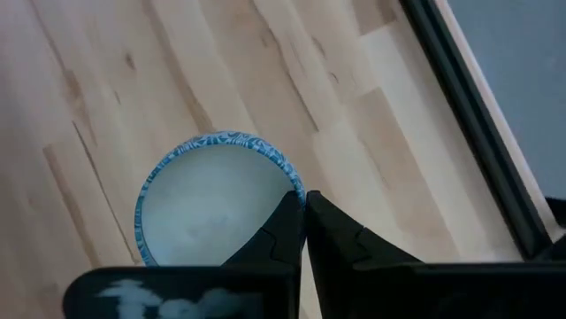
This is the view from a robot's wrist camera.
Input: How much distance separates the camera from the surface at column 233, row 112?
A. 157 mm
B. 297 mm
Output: B
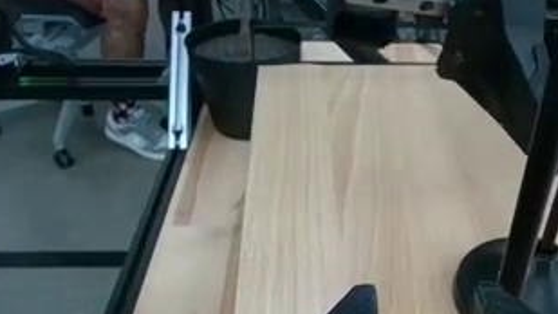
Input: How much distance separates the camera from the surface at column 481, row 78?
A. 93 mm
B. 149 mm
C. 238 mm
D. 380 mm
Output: C
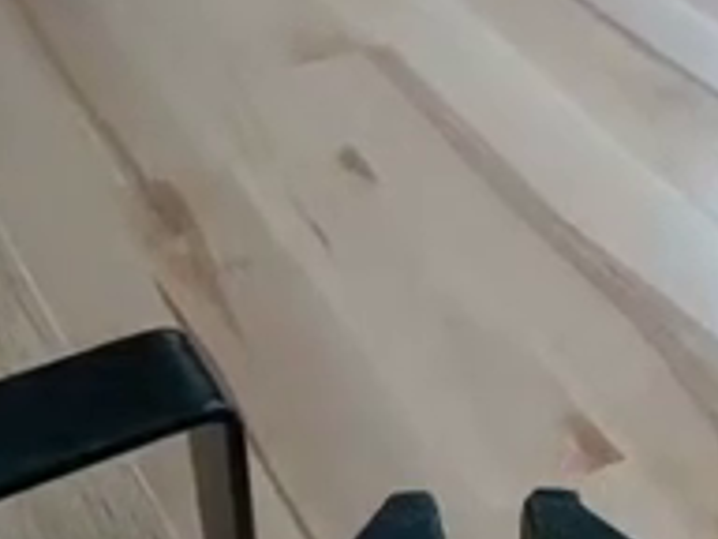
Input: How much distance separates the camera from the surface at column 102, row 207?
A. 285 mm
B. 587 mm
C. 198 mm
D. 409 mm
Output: D
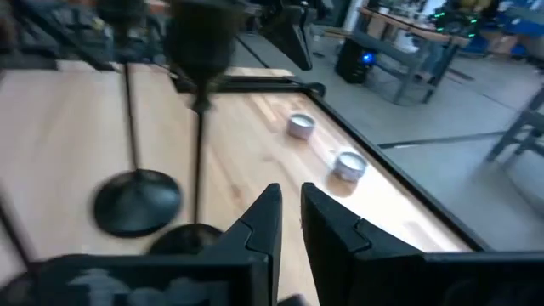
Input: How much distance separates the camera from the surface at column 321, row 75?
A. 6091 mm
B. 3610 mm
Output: B
